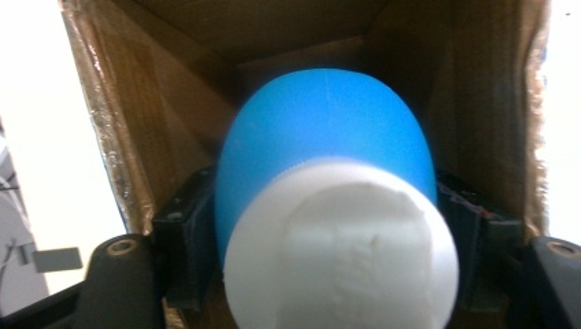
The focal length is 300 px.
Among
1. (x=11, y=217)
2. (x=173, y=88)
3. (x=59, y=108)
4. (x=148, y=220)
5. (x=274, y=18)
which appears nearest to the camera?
(x=148, y=220)

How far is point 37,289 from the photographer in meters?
0.291

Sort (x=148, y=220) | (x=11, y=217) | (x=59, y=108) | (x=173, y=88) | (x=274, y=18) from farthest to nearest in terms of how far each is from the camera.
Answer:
(x=11, y=217), (x=59, y=108), (x=274, y=18), (x=173, y=88), (x=148, y=220)

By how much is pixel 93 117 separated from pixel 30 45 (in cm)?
26.3

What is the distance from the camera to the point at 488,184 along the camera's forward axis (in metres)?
0.069

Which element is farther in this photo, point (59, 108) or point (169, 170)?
point (59, 108)

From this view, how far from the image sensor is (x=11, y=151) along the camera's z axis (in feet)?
0.868

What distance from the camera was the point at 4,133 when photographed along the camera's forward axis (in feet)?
0.864

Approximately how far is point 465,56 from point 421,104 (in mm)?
22

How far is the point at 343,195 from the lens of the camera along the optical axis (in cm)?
5.7

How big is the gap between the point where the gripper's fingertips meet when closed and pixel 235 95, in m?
0.100

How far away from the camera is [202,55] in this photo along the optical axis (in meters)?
0.136

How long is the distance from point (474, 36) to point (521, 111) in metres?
0.025

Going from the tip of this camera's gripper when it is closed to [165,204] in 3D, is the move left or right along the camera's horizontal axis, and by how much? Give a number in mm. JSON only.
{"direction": "left", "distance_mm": 40}

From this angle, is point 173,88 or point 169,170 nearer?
point 169,170

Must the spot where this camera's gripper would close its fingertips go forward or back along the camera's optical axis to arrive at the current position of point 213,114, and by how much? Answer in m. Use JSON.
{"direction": "forward", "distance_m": 0.023}

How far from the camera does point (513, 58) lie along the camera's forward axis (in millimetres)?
65

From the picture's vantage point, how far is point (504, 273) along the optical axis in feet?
0.214

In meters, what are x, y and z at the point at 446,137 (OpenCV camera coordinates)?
(0.045, -0.008, 0.086)

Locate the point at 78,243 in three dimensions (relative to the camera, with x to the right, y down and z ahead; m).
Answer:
(-0.197, 0.073, 0.274)

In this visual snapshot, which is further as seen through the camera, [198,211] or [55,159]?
[55,159]

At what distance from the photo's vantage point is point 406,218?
56mm

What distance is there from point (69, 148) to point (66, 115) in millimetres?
29

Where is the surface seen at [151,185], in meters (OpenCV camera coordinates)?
(-0.034, 0.005, 0.073)

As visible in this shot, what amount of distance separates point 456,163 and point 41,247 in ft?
1.152

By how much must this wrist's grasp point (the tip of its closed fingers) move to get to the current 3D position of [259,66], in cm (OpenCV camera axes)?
(-3.2, -7.9, 10.2)
